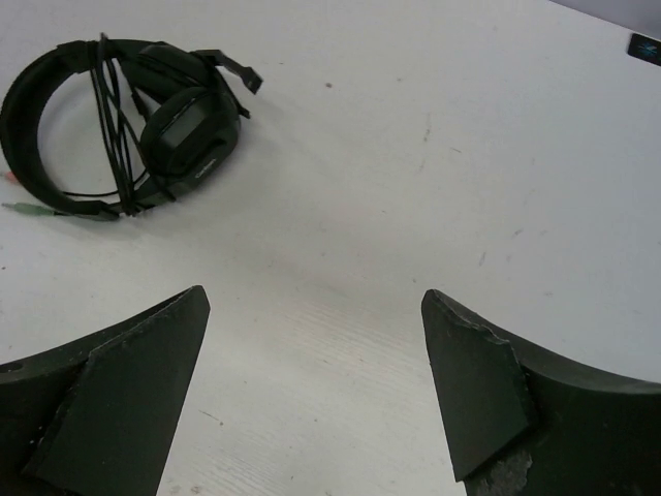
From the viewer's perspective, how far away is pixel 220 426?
312mm

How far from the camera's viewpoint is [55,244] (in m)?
0.354

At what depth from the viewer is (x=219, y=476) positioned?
301mm

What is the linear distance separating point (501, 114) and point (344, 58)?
6.76 inches

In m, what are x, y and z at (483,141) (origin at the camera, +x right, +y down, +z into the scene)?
(0.151, -0.111, 0.397)

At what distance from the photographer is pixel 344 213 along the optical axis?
37.0 cm

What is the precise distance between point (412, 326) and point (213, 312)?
168 millimetres

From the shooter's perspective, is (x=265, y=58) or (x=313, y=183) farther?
(x=265, y=58)

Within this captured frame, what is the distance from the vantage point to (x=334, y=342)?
334 mm

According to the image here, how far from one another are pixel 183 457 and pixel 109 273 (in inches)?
6.47

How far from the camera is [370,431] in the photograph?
31.3cm

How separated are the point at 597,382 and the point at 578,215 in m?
0.363

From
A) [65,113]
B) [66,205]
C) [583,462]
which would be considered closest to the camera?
[583,462]

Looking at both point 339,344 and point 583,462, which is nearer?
point 583,462

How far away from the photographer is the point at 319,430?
1.025 feet

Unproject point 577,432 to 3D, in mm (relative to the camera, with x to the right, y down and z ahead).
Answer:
(38, 27, 61)

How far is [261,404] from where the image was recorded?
318 millimetres

